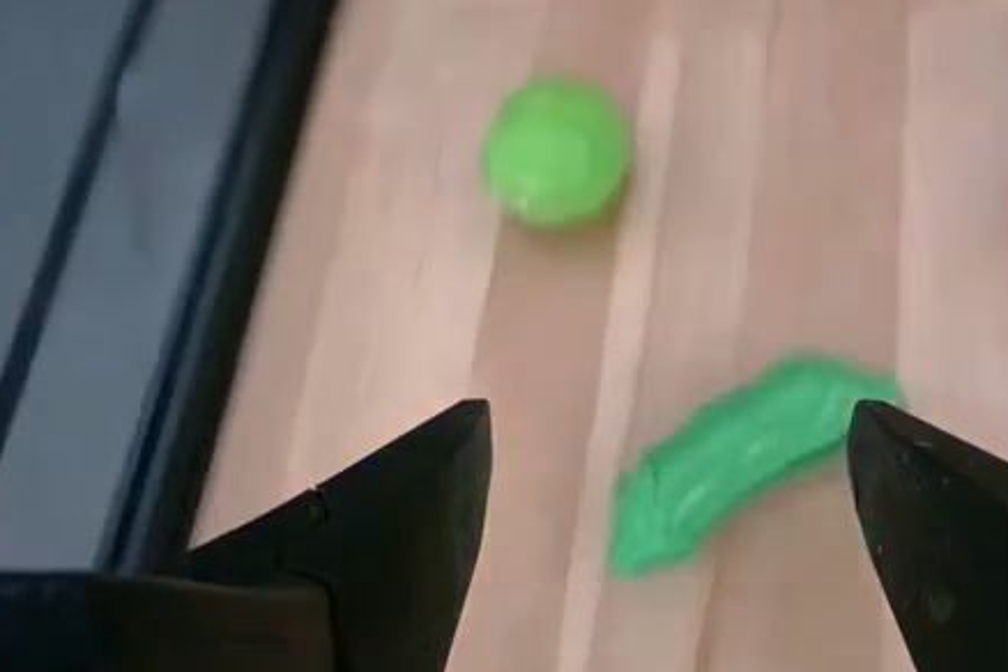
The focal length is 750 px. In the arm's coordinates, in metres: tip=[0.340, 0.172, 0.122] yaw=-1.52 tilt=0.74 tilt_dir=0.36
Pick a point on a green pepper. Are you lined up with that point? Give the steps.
Green pepper: at (767, 431)
Where the gripper would land if lowered vertically: (749, 501)
Offset right in the image ≈ 0.007 m
Offset up in the image ≈ 0.019 m
Image right, in the arm's axes = (cos(yaw), sin(yaw)) = (cos(-1.52), sin(-1.52)) = (0.051, -0.999)
Image up, in the arm's axes = (-sin(yaw), cos(yaw)) = (0.999, 0.051)
Move = offset right × image right + offset up × image up = 0.007 × (0.051, -0.999) + 0.019 × (0.999, 0.051) = (0.019, -0.006) m
Target = tip + move = (0.340, 0.172) + (0.019, -0.006) = (0.359, 0.166) m
Distance to move = √(0.019² + (-0.006)²) = 0.01992 m
Lined up (within 0.02 m)? 0.01992 < 0.02, so yes
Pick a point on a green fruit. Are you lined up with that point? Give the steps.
Green fruit: at (558, 146)
Where the gripper would land if lowered vertically: (749, 501)
Offset right in the image ≈ -0.051 m
Offset up in the image ≈ 0.112 m
Image right, in the arm's axes = (cos(yaw), sin(yaw)) = (cos(-1.52), sin(-1.52)) = (0.051, -0.999)
Image up, in the arm's axes = (-sin(yaw), cos(yaw)) = (0.999, 0.051)
Move = offset right × image right + offset up × image up = -0.051 × (0.051, -0.999) + 0.112 × (0.999, 0.051) = (0.109, 0.057) m
Target = tip + move = (0.340, 0.172) + (0.109, 0.057) = (0.449, 0.229) m
Distance to move = √(0.109² + 0.057²) = 0.123 m
Lined up (within 0.02 m)? 0.123 ≥ 0.02, so no
